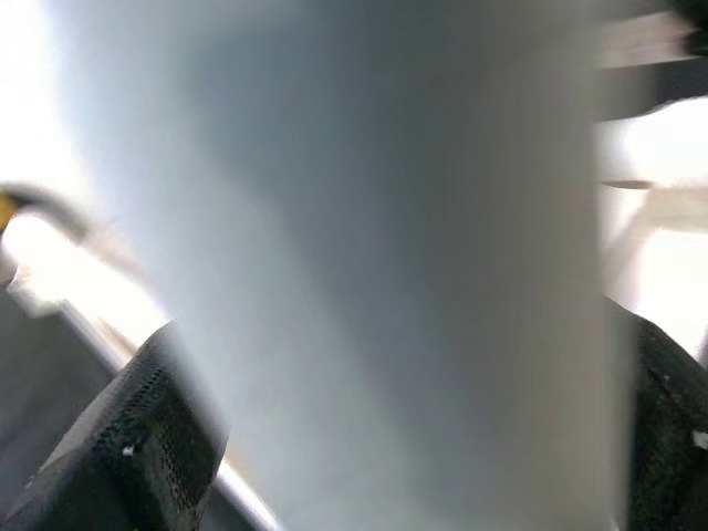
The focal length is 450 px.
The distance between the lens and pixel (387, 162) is nine centimetres.
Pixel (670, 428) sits six centimetres from the camera.
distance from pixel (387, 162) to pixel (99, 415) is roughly six centimetres
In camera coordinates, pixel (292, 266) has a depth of eight centimetres.
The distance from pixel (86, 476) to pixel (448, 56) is seven centimetres.
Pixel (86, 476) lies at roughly six centimetres from the camera.
